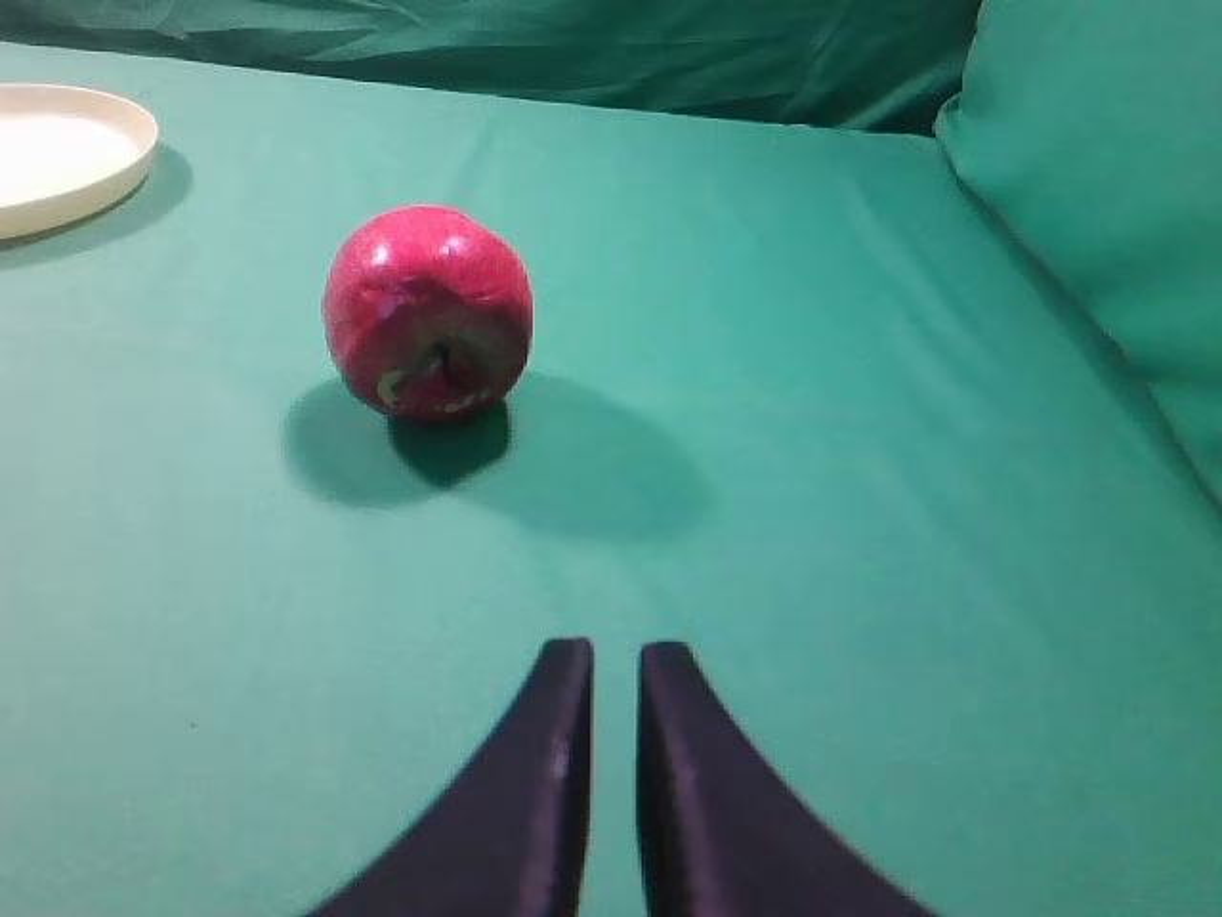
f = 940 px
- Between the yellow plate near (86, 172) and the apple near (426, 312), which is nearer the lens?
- The apple is closest.
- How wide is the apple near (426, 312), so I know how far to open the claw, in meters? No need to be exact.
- About 0.07 meters across.
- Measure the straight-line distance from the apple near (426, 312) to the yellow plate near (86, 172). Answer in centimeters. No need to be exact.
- Best guess: 31 centimeters.
